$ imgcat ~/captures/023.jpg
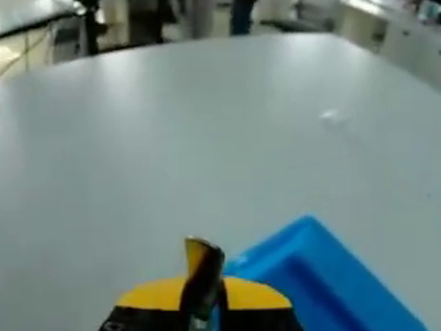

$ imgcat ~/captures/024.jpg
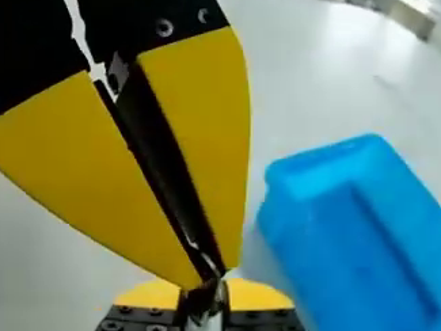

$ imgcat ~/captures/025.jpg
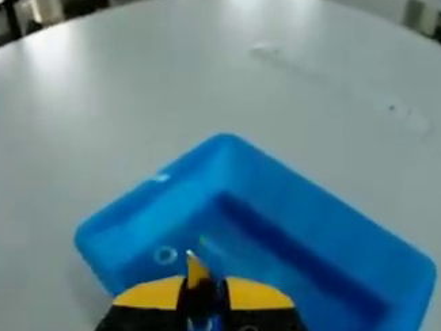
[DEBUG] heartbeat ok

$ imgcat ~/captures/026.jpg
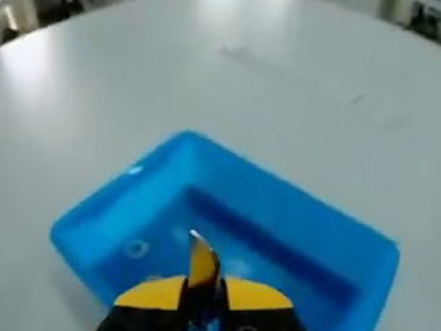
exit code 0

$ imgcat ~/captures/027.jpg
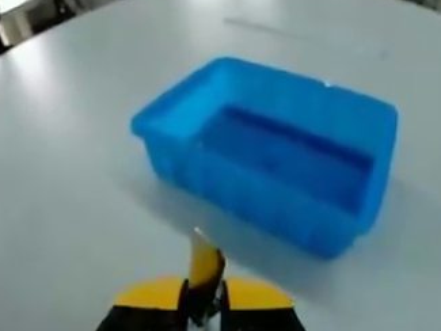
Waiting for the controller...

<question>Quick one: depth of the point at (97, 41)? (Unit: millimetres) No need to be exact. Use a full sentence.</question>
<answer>In this image, the depth of the point at (97, 41) is roughly 472mm.</answer>
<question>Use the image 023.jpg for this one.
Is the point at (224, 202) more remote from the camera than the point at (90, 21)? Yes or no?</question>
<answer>No.</answer>
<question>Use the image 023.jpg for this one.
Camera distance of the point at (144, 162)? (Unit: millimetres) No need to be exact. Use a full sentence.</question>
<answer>Looking through the camera, the point at (144, 162) is about 369mm away.</answer>
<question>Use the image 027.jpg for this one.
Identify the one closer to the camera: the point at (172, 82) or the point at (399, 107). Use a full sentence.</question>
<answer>Between the point at (172, 82) and the point at (399, 107), the one more in the foreground is the point at (399, 107).</answer>
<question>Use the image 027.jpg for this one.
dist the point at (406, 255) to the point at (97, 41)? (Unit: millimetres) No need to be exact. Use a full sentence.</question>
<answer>The segment joining the point at (406, 255) and the point at (97, 41) has a length of 564mm.</answer>
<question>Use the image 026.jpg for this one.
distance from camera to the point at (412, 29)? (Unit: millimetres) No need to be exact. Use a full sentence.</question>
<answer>From the lens, the point at (412, 29) is about 3085mm away.</answer>
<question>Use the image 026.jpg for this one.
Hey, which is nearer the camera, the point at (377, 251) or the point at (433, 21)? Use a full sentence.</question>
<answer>For the point at (377, 251) versus the point at (433, 21), closer to the camera is the point at (377, 251).</answer>
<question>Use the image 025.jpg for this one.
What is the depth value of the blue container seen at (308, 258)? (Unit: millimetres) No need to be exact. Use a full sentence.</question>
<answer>The blue container seen at (308, 258) appears at a camera distance of 183mm.</answer>
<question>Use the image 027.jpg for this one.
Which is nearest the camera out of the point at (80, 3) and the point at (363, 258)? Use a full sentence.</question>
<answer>The point at (80, 3) and the point at (363, 258) differ in depth, and the closer of them is the point at (363, 258).</answer>
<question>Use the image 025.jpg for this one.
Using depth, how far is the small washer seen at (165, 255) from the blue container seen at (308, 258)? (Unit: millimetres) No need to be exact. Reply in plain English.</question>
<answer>Straight-line distance, the small washer seen at (165, 255) to the blue container seen at (308, 258): 97mm.</answer>
